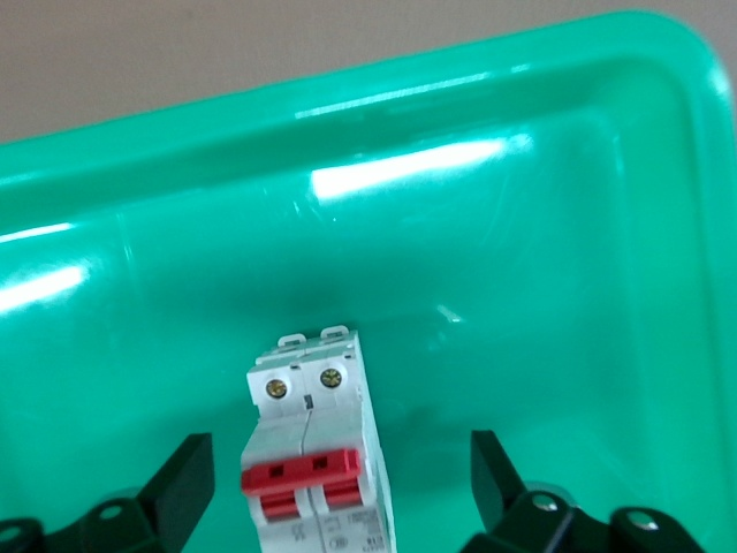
The point at column 326, row 288 nearer to the lens than the breaker? True or false?
Answer:
False
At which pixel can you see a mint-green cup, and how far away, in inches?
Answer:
I can't find the mint-green cup in this picture.
Any tray floor in view? True or false?
Answer:
True
The point at column 638, row 343 — depth? (Unit: inches)
Answer:
The point at column 638, row 343 sits about 7.2 inches away.
Does the point at column 356, row 125 sit beyond the 3 inches mark from the camera? True or false?
Answer:
True
